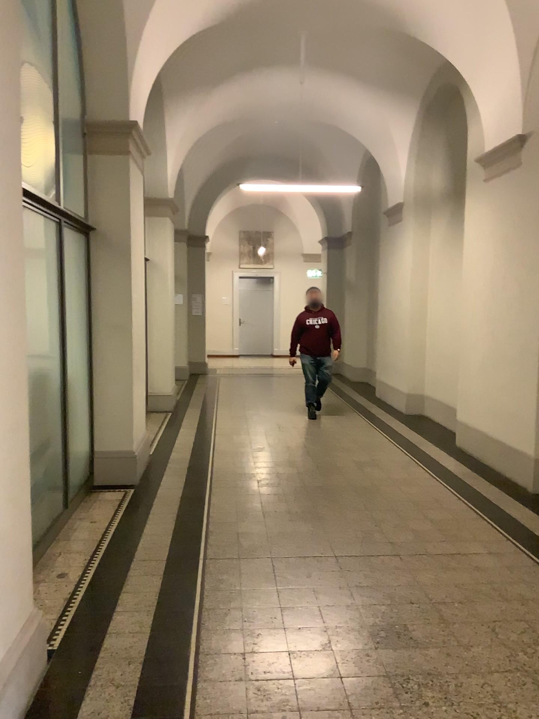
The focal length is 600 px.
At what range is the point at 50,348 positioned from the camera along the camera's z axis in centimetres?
413

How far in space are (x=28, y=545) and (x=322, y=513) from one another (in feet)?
8.16

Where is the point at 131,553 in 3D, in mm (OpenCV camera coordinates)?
(-840, 1242, 3678)

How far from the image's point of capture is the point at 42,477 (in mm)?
4027

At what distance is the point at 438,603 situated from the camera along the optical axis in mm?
3102

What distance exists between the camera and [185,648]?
2.68m

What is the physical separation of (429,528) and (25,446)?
2.87 meters

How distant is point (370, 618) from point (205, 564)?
106cm

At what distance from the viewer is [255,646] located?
2.70m

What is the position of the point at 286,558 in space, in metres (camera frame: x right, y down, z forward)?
(0.11, 1.26, 3.63)

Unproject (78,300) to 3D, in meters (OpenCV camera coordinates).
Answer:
(-1.39, -0.37, 4.36)

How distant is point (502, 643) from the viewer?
277 centimetres

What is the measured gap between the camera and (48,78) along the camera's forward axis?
3.87 meters

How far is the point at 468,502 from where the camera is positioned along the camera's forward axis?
462 centimetres

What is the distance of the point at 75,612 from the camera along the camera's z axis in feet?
9.75

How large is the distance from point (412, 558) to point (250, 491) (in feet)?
5.32

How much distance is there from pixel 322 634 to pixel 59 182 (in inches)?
134
